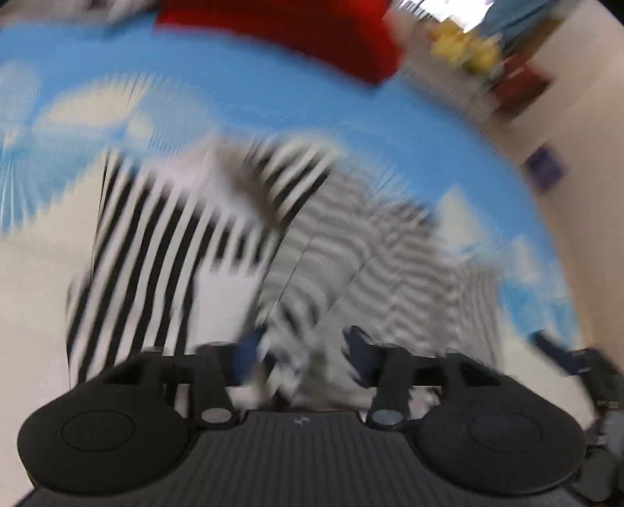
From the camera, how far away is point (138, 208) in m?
0.221

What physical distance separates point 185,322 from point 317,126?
348mm

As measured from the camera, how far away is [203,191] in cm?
25.3

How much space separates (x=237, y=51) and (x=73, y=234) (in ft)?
1.507

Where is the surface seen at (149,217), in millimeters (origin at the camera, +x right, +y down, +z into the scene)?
(-131, -37, 221)

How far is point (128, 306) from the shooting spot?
186 mm

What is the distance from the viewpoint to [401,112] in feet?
2.031

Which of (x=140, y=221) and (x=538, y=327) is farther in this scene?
(x=538, y=327)

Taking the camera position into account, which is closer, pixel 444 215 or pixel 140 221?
pixel 140 221

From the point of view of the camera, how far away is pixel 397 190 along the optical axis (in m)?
0.424

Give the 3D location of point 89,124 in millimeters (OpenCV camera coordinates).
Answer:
(-241, -153, 235)

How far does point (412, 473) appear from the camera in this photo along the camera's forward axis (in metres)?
0.041

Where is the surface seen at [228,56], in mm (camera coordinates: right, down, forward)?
(-135, -367, 418)

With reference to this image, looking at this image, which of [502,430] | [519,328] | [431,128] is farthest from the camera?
[431,128]

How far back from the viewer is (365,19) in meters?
0.433

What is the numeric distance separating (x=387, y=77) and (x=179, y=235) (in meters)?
0.642

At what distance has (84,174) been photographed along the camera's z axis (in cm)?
21.1

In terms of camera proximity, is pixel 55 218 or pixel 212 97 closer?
pixel 55 218

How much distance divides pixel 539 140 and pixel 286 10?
1.399 meters

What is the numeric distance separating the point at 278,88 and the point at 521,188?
107.3 cm

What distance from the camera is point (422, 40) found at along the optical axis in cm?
86.7

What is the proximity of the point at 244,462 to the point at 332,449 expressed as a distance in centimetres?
1.8

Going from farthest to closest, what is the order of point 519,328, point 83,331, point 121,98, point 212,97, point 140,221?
point 519,328, point 212,97, point 121,98, point 140,221, point 83,331
